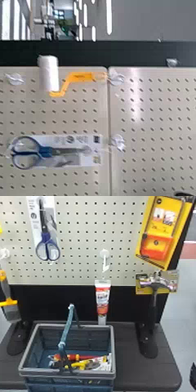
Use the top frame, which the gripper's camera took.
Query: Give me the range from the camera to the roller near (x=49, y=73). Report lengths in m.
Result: 0.386 meters.
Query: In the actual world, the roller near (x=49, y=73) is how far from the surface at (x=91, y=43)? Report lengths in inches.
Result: My estimate is 8.7 inches.
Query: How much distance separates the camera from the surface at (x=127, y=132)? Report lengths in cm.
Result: It's 52.7 centimeters away.
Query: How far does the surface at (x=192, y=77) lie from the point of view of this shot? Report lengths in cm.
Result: That's 57.8 centimeters.
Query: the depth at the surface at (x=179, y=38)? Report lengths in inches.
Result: It's 96.8 inches away.
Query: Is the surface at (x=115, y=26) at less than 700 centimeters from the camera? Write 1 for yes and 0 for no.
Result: 1
